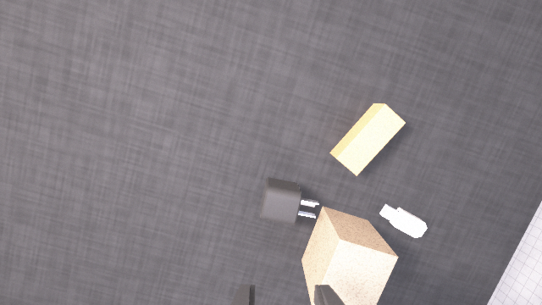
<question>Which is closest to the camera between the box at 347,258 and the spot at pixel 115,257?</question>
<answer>the box at 347,258</answer>
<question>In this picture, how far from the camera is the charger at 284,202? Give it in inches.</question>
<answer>Around 9.3 inches.</answer>
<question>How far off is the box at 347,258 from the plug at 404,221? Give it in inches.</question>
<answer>My estimate is 3.5 inches.</answer>
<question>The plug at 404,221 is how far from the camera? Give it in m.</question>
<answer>It's about 0.270 meters away.</answer>
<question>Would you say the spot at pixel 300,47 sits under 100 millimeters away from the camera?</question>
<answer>no</answer>
